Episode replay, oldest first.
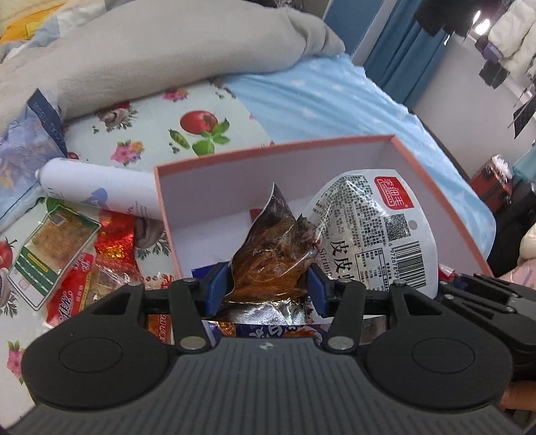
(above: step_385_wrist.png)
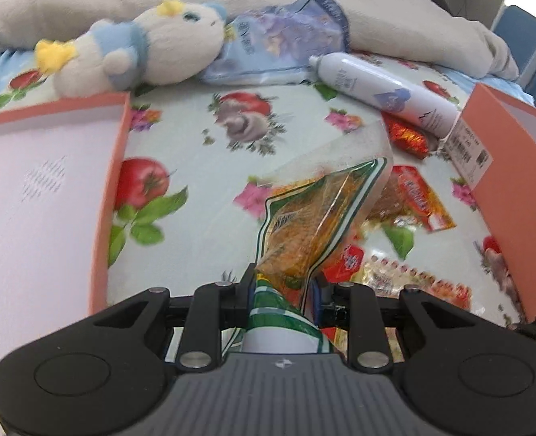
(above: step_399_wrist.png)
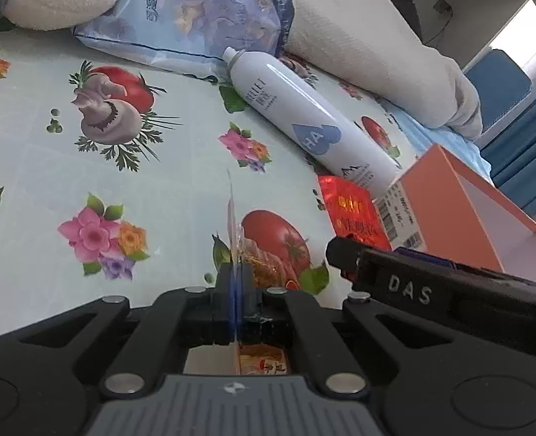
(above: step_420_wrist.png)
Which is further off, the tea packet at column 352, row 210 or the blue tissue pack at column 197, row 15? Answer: the blue tissue pack
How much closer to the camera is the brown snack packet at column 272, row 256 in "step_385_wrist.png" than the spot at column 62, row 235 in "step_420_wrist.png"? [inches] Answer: 2.0 inches
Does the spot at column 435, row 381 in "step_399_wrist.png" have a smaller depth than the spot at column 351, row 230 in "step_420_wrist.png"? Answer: yes
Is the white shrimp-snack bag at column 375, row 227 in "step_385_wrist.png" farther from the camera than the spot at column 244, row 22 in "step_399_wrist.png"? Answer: no
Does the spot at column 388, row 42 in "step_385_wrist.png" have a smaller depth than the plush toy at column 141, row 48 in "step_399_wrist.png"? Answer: no
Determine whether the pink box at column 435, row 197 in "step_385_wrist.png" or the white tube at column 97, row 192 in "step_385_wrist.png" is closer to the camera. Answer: the white tube
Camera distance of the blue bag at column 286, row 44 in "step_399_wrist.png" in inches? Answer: 15.3 inches
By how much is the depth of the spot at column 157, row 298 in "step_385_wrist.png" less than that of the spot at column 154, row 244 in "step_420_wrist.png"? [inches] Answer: 5.7 inches
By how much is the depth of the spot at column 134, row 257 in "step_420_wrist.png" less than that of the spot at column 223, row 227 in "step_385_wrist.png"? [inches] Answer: 3.8 inches
